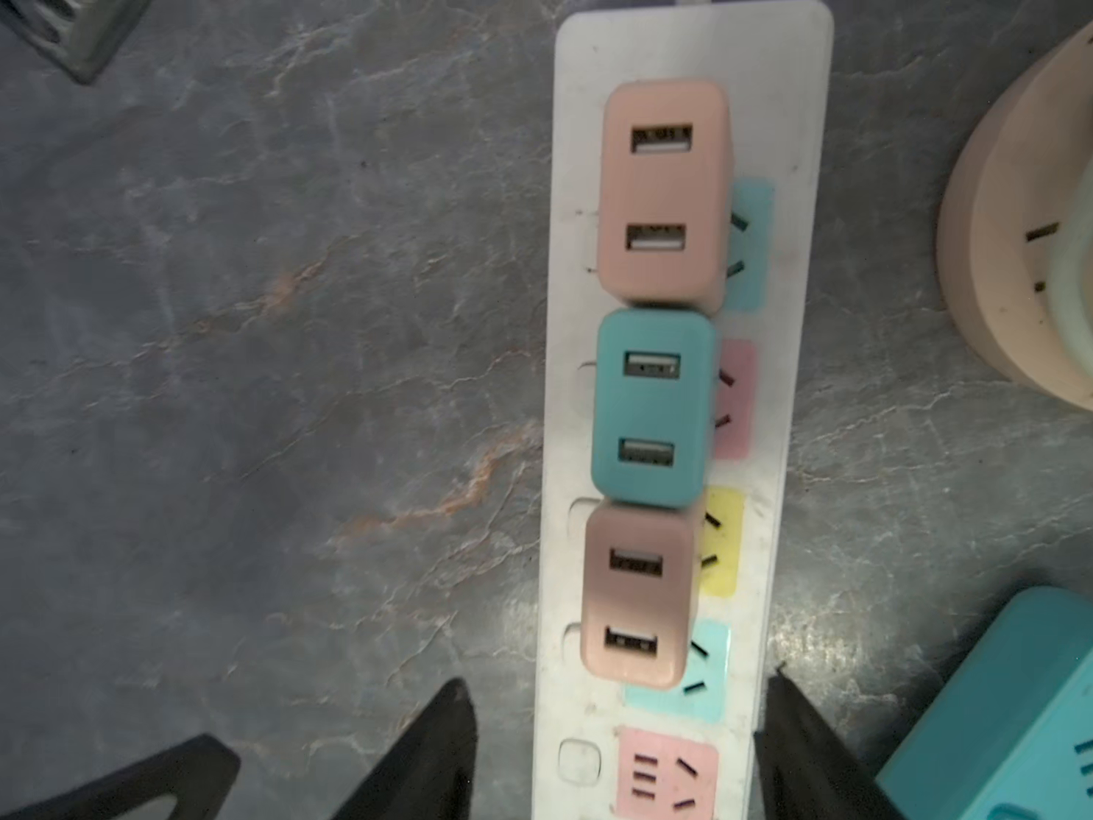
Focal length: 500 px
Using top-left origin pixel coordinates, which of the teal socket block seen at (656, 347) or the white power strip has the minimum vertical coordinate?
The white power strip.

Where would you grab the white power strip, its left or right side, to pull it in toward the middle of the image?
Left.

